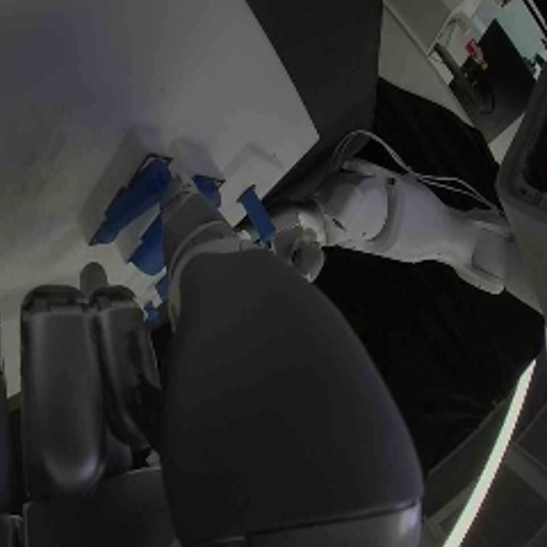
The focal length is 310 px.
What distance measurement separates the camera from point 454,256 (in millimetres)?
551

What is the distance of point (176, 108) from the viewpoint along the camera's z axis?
0.410 ft

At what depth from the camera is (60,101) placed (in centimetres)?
7.5

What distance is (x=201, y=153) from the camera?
0.566 feet

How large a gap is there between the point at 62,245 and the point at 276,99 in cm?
15.1

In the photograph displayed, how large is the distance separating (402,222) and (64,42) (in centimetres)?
51.7

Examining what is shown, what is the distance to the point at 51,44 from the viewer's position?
0.059 m

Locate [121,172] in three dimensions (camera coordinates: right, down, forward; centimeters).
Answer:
(-6.8, -3.9, 12.7)

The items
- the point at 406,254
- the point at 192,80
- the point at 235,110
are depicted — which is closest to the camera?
the point at 192,80

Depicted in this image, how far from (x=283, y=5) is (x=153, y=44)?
0.069m

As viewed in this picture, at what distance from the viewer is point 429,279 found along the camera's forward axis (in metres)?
1.260

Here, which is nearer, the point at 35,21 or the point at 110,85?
the point at 35,21

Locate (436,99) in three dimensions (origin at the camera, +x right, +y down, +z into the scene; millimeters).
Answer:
(817, -648, 1346)

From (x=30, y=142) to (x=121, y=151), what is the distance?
44 millimetres

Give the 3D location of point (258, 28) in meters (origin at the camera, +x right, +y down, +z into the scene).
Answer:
(-0.002, -0.088, 0.125)

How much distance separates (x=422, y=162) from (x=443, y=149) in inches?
5.55

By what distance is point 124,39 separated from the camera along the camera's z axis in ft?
0.257

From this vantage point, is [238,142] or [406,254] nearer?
[238,142]

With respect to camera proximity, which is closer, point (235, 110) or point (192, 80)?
point (192, 80)

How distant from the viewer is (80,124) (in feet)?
0.290

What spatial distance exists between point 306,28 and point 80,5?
13.1 centimetres

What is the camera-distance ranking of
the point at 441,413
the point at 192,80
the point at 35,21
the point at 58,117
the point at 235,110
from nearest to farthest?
the point at 35,21 → the point at 58,117 → the point at 192,80 → the point at 235,110 → the point at 441,413

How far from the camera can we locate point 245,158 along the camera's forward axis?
0.738 feet
